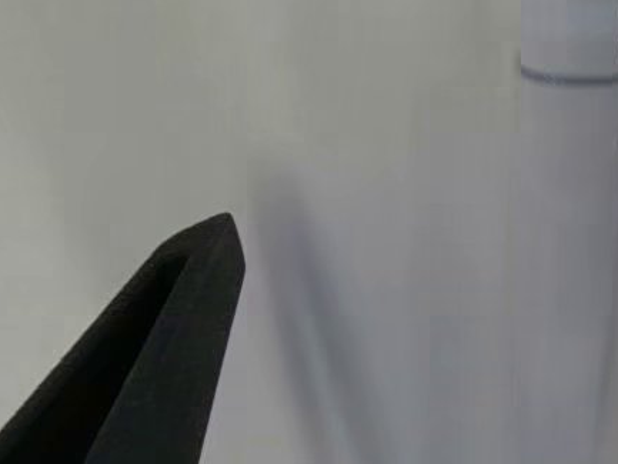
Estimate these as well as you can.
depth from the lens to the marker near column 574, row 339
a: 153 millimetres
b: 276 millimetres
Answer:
a
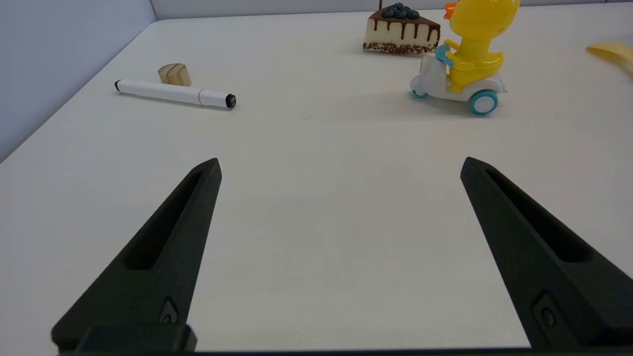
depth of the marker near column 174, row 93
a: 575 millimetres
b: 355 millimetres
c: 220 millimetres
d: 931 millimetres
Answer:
b
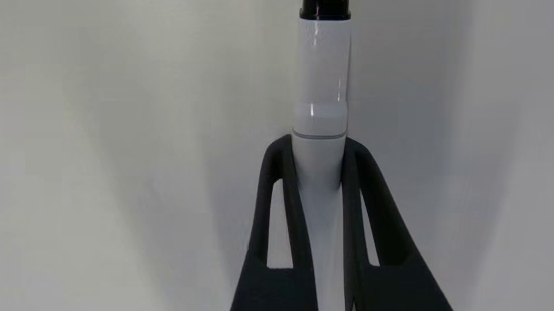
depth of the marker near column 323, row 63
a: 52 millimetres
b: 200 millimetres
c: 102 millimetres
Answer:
c
